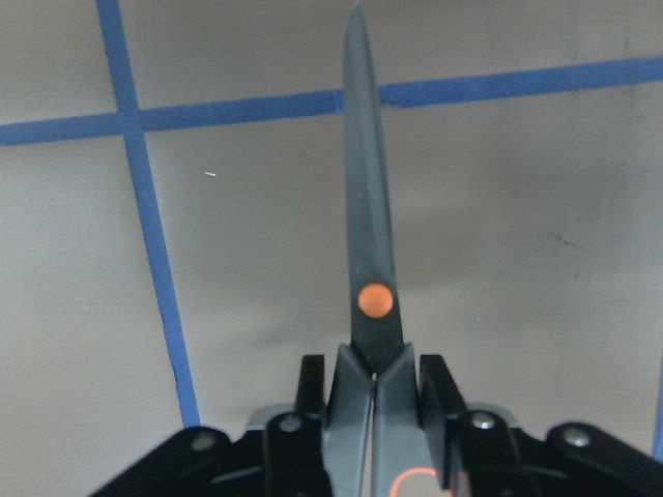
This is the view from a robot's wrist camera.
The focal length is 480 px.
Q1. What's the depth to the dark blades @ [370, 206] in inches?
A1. 5.7

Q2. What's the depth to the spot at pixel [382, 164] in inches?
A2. 5.8

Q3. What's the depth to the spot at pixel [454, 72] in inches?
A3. 8.3

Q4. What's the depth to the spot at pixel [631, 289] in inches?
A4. 8.9

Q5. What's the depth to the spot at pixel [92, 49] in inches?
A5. 8.7

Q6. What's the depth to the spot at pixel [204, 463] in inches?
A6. 3.9

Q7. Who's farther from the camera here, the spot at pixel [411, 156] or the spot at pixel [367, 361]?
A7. spot at pixel [411, 156]

